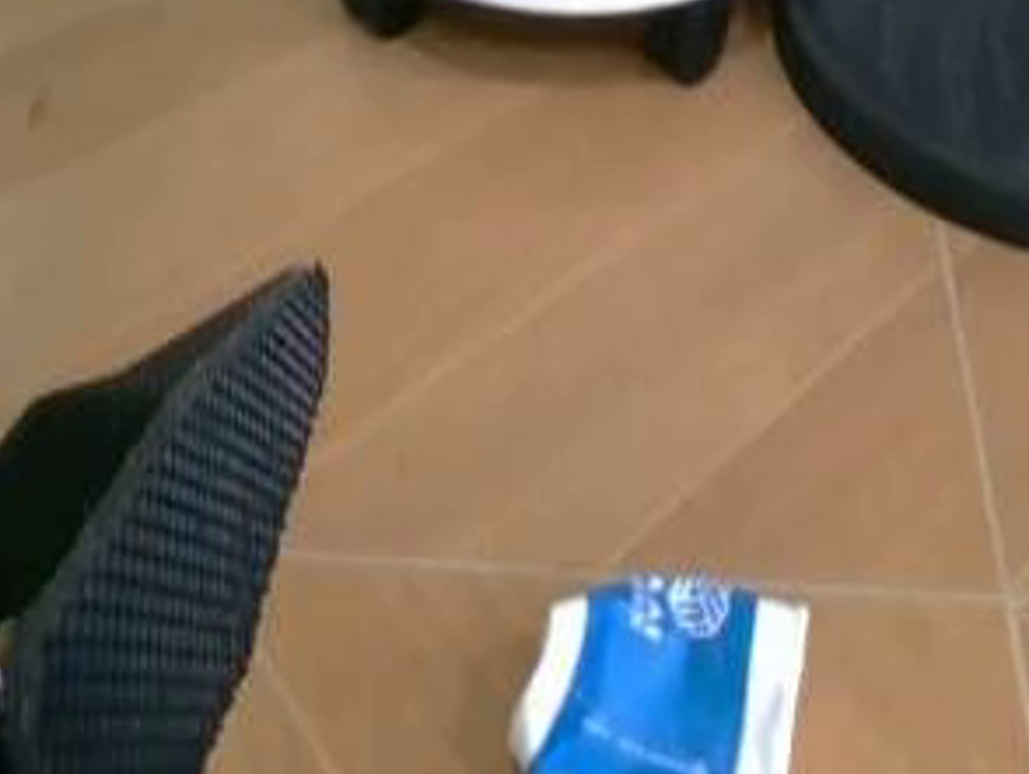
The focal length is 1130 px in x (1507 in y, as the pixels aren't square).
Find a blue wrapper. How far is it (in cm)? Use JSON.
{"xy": [659, 744], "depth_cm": 46.6}
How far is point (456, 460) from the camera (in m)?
0.597
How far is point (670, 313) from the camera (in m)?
0.671
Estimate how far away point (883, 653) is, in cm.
53.7
